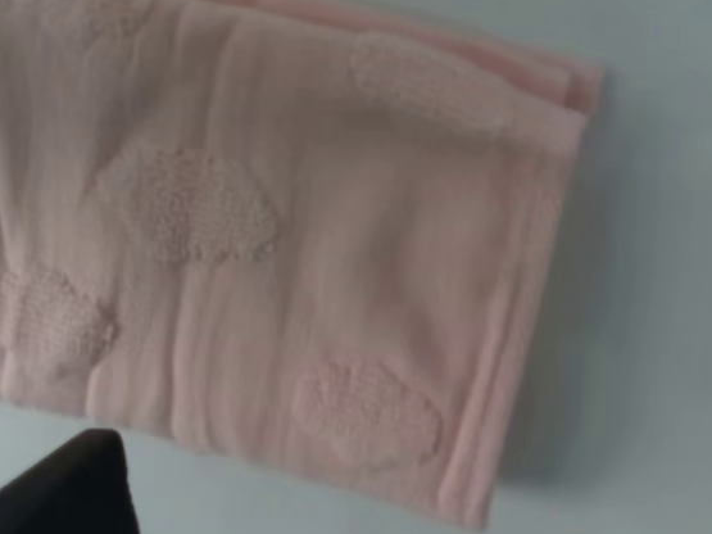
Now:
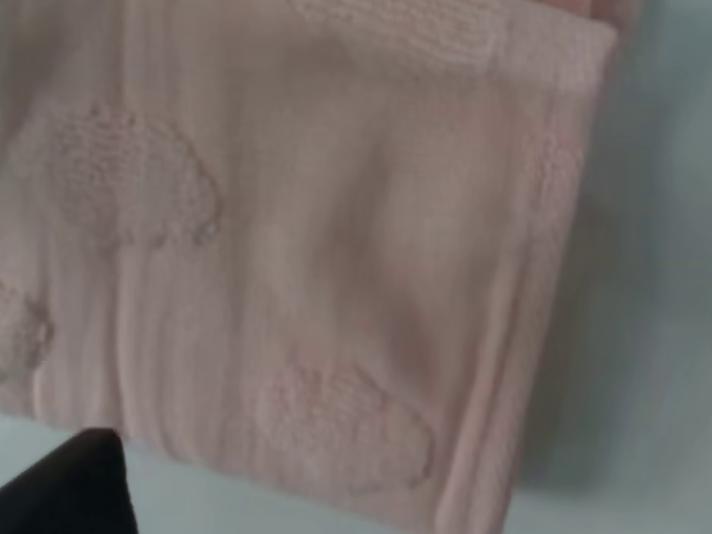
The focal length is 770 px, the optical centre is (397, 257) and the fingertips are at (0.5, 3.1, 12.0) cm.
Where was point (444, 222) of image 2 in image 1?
[455, 251]
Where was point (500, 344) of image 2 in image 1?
[497, 346]
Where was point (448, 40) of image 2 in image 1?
[470, 113]
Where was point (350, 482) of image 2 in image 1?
[370, 459]
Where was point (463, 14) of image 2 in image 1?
[481, 97]
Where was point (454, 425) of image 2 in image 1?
[459, 411]
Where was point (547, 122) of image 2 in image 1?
[536, 178]
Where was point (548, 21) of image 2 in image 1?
[539, 106]
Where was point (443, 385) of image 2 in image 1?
[450, 379]
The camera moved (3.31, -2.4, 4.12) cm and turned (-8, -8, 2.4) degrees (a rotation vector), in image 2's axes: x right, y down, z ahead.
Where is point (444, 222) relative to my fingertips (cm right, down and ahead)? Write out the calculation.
Match in image 1: (455, 251)
Lens distortion: small
Without the rotation = (455, 251) rotated by (8, 8, -2.4) degrees = (564, 136)
Disparity in x = 564 - 444 = 120 px
Pixels from centre = 564 - 397 = 167 px
Depth = (focal length * move right - pixels from centre * move ahead) / disparity = (770 * 3.31 - 167 * 4.12) / 120 = (2548.7 - 688.04) / 120 = 1860.66 / 120 = 15.5 cm
Right of the camera = (x - centre x) * depth / focal length = (444 - 397) * 15.5 / 770 = 0.9 cm
Down from the camera = (y - centre y) * depth / focal length = (222 - 257) * 15.5 / 770 = -0.7 cm
Offset = (right, down, depth) - fingertips = (0.9, -0.7, 15.5) - (0.5, 3.1, 12.0) = (0.4, -3.8, 3.5) cm
Would closing now pinch that exact spot? no
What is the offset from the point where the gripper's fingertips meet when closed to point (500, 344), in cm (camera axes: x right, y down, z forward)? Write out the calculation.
Match in image 1: (497, 346)
Lens distortion: small
Without the rotation = (497, 346) rotated by (8, 8, -2.4) degrees = (610, 232)
Disparity in y = 232 - 344 = -112 px
Pixels from centre = 232 - 257 = -25 px
Depth = (focal length * move down - pixels from centre * move ahead) / disparity = (770 * (-2.4) - (-25) * 4.12) / (-112) = (-1848 - (-103)) / (-112) = -1745 / (-112) = 15.6 cm
Right of the camera = (x - centre x) * depth / focal length = (500 - 397) * 15.6 / 770 = 2.1 cm
Down from the camera = (y - centre y) * depth / focal length = (344 - 257) * 15.6 / 770 = 1.8 cm
Offset = (right, down, depth) - fingertips = (2.1, 1.8, 15.6) - (0.5, 3.1, 12.0) = (1.6, -1.3, 3.6) cm
Would closing now pinch that exact spot? no
